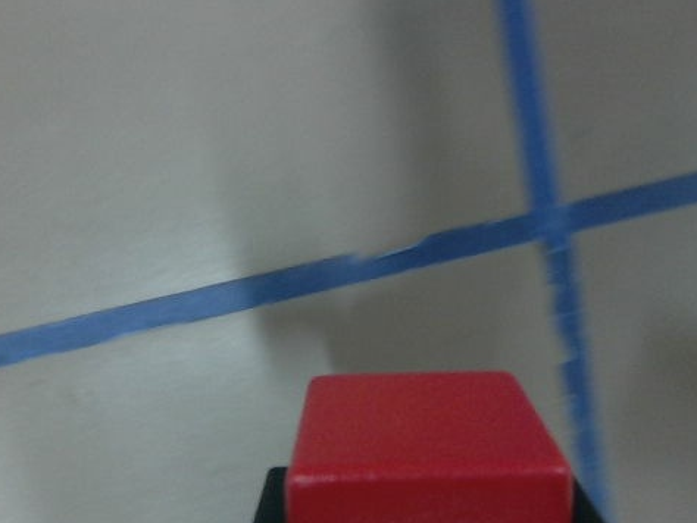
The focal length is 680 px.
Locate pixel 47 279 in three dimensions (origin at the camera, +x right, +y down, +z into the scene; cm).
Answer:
(-10.1, 0.6, 23.1)

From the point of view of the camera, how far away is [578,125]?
0.759 ft

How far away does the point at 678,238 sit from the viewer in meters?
0.237

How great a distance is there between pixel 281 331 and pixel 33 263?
0.086 metres

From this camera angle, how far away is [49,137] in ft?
0.741

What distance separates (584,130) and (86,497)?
0.215m

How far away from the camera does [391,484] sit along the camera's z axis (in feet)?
0.405

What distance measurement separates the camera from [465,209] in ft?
0.764

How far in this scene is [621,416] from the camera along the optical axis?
0.792 ft

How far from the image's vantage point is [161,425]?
0.239 metres

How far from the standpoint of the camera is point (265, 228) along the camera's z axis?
232mm

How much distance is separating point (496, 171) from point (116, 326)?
0.140m

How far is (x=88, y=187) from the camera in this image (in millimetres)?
228

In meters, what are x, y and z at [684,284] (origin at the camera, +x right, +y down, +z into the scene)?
(0.120, 0.008, 0.239)

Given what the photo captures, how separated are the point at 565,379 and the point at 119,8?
197 millimetres

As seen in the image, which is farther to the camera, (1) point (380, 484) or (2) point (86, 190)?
(2) point (86, 190)

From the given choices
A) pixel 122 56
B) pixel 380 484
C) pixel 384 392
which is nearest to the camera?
pixel 380 484

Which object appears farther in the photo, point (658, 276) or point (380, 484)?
point (658, 276)

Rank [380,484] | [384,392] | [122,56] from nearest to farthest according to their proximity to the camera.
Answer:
[380,484], [384,392], [122,56]

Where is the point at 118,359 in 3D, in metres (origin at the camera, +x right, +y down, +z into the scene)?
(-0.079, 0.034, 0.235)

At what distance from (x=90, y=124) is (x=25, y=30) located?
36 mm

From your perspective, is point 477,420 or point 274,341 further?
point 274,341

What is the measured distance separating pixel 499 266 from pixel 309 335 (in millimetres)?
70
